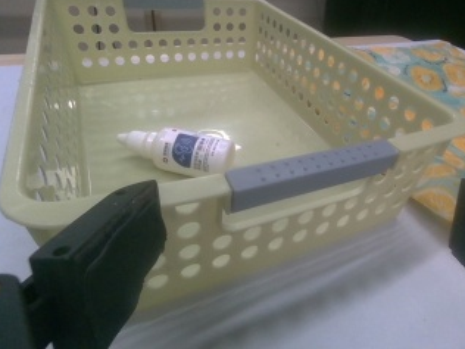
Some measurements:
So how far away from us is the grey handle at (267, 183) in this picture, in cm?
Roughly 11.7 centimetres

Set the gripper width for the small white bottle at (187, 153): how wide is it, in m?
Roughly 0.029 metres

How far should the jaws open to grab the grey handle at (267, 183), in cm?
Roughly 1.4 centimetres

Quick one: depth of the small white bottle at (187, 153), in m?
Roughly 0.217 metres

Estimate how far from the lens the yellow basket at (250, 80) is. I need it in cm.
Roughly 37.3 centimetres

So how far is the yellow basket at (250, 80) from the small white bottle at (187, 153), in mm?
Roughly 185 millimetres

